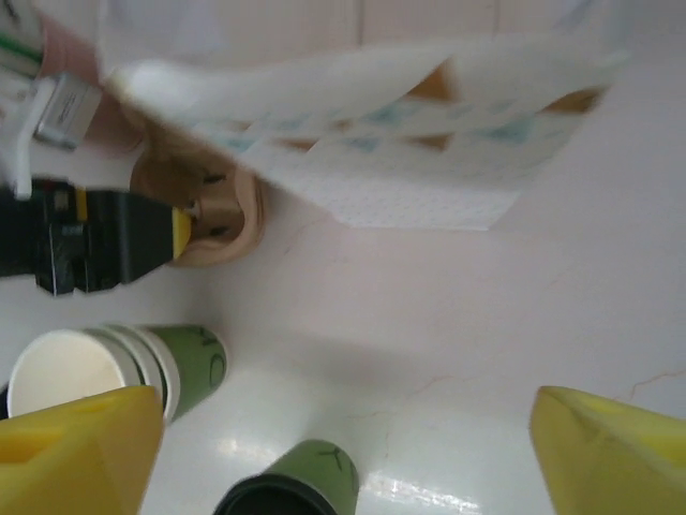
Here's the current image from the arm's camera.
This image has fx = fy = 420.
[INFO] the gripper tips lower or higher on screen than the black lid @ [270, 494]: higher
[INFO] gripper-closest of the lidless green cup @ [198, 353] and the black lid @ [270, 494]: black lid
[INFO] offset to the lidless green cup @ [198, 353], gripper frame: left 11.2 cm, down 13.7 cm, forward 18.3 cm
